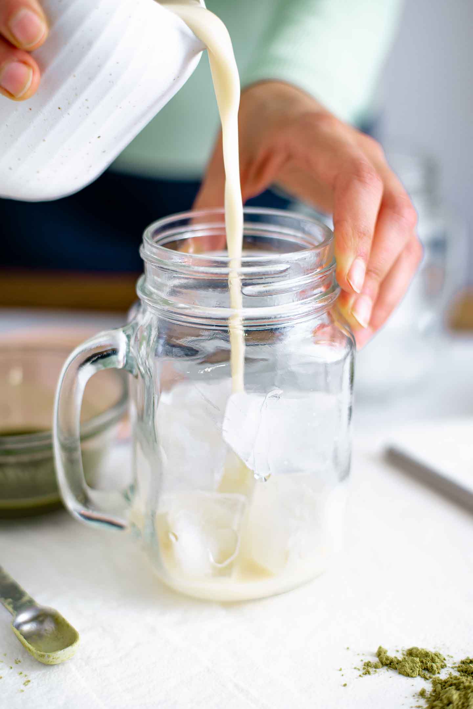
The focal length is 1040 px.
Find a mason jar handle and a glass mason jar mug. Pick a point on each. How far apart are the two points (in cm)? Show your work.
Mason jar handle: at (70, 427), depth ≈ 37.7 cm
Glass mason jar mug: at (213, 435), depth ≈ 37.2 cm
Difference in the image plane ≈ 5.2 cm
Depth difference = 37.7 - 37.2 = 0.5 cm
Straight-line distance = sqrt(difference in the image plane^2 + depth difference^2) = sqrt(5.2^2 + 0.5^2) = 5.2 cm
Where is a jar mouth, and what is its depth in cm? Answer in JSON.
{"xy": [260, 270], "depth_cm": 35.2}
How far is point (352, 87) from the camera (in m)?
0.542
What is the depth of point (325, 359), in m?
0.377
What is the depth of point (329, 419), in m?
0.383
